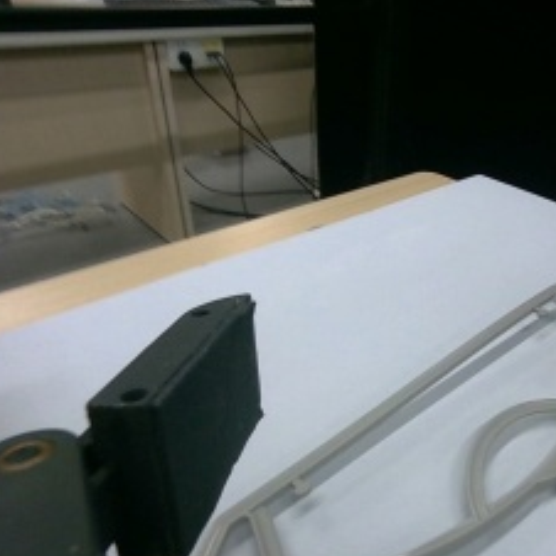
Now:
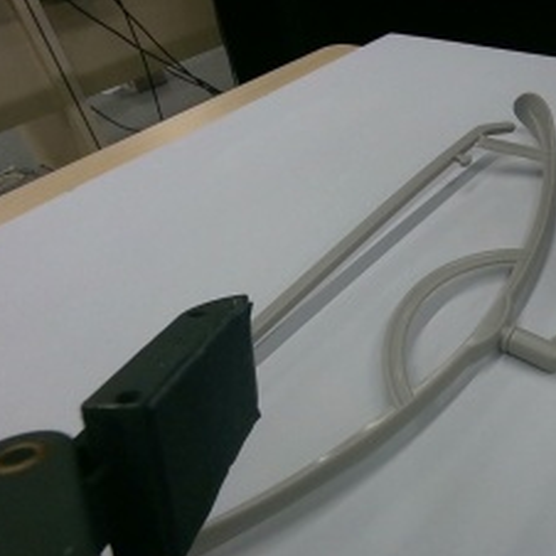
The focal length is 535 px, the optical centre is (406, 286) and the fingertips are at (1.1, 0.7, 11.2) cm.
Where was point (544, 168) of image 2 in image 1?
out of view
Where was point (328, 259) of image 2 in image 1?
[422, 378]
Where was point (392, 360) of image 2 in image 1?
[472, 475]
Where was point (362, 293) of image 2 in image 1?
[447, 413]
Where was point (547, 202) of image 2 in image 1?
out of view
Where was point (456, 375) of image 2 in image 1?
[523, 502]
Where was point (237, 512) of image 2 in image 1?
out of view
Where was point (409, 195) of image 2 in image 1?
[495, 336]
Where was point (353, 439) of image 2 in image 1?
[431, 543]
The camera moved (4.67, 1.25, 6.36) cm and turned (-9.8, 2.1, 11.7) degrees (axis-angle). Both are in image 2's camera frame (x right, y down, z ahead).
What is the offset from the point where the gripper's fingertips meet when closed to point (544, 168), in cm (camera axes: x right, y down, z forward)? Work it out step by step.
In image 1: out of view, so can't triangulate
Depth by eye ≈ 34.9 cm
Right of the camera = (x − centre x) × depth ÷ focal length = (544 − 406) × 34.9 ÷ 535 = 9.0 cm
Down from the camera = (y − centre y) × depth ÷ focal length = (168 − 286) × 34.9 ÷ 535 = -7.7 cm
Offset = (right, down, depth) − fingertips = (9.0, -7.7, 34.9) − (1.1, 0.7, 11.2) = (7.9, -8.4, 23.7) cm
If I closed now, would that point be between the fingertips? no
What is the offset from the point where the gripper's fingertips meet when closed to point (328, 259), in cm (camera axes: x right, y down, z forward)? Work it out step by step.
In image 1: (422, 378)
Lens distortion: small
Corrected for the turn = (422, 378) rotated by (9.8, -2.1, -11.7) degrees = (411, 283)
Disparity in x = 411 − 328 = 83 px
Pixels from centre = 411 − 406 = 5 px
Depth = (focal length × move right − pixels from centre × move ahead) ÷ disparity = (535 × 4.67 − 5 × 6.36) ÷ 83 = (2498.45 − 31.8) ÷ 83 = 2466.65 ÷ 83 = 29.7 cm
Right of the camera = (x − centre x) × depth ÷ focal length = (328 − 406) × 29.7 ÷ 535 = -4.3 cm
Down from the camera = (y − centre y) × depth ÷ focal length = (259 − 286) × 29.7 ÷ 535 = -1.5 cm
Offset = (right, down, depth) − fingertips = (-4.3, -1.5, 29.7) − (1.1, 0.7, 11.2) = (-5.4, -2.2, 18.5) cm
If I closed now, would that point be between the fingertips? no
